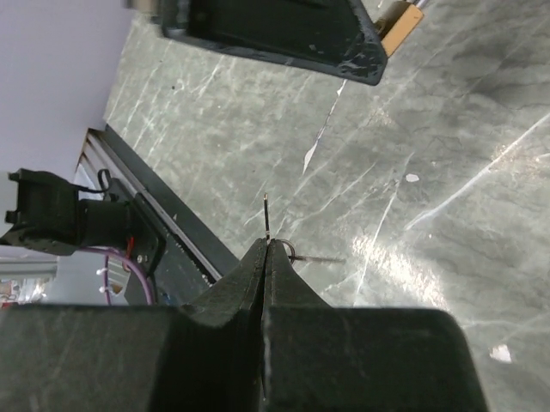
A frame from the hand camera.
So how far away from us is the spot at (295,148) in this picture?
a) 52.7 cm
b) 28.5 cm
b
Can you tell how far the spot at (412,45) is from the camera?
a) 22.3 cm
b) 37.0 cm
a
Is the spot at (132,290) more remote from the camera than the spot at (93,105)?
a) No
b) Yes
a
